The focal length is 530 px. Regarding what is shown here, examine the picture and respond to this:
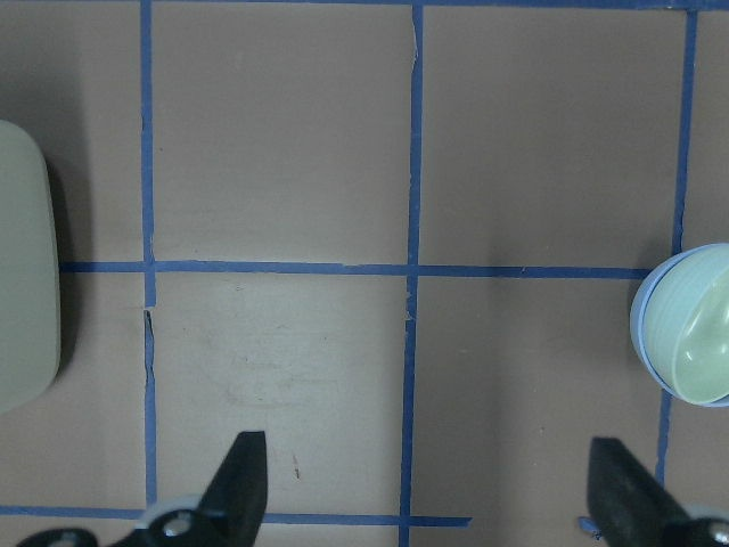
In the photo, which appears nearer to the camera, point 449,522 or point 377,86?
point 377,86

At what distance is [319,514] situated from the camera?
1.655 ft

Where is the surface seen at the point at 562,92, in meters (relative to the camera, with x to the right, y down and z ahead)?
(0.172, -0.162, 0.468)

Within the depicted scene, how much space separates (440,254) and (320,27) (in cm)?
22.7

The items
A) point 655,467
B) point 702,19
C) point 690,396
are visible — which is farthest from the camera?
point 655,467

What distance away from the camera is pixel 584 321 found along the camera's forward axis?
487 millimetres

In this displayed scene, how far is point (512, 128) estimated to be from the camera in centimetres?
47.1

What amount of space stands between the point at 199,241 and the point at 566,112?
1.145ft

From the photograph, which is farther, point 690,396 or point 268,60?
point 268,60

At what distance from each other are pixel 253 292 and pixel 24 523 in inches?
12.64

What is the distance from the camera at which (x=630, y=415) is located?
1.624 ft

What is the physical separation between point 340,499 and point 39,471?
289 mm

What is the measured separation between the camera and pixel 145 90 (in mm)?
470

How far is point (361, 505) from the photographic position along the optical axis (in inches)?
19.82

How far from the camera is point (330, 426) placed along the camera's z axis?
49.6cm

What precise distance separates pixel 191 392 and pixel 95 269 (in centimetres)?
14.4

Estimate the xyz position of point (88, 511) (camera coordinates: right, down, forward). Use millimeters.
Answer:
(-269, 226, 506)

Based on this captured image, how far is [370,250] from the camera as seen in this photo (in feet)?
1.580

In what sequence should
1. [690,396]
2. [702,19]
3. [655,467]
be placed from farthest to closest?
1. [655,467]
2. [702,19]
3. [690,396]

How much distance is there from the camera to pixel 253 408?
495mm

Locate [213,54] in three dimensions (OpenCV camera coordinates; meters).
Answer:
(-0.136, -0.196, 0.467)

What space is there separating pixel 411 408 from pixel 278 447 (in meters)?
0.131

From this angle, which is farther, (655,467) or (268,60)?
(655,467)
